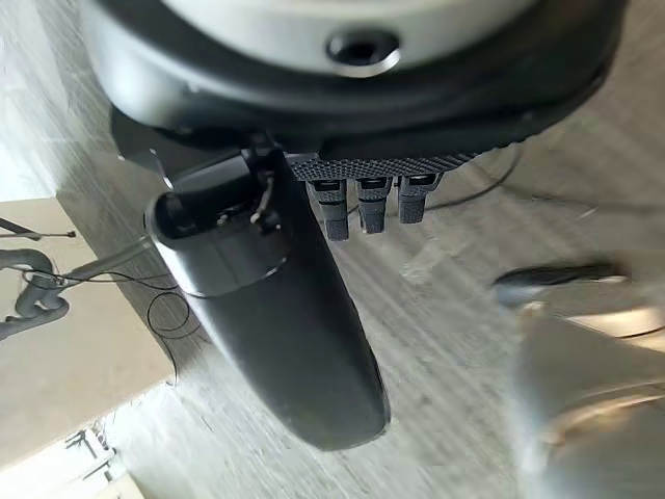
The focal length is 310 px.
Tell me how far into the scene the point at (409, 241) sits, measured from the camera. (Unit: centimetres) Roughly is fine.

Approximately 69 centimetres.

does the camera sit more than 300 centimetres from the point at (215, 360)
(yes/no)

No

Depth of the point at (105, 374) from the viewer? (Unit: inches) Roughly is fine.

Depth: 47 inches.

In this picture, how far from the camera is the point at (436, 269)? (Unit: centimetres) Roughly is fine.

Roughly 67 centimetres from the viewpoint.

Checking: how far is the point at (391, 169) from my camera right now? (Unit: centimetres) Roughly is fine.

It's roughly 8 centimetres from the lens.

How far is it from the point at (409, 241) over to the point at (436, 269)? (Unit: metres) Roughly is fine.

Close to 0.08 metres.

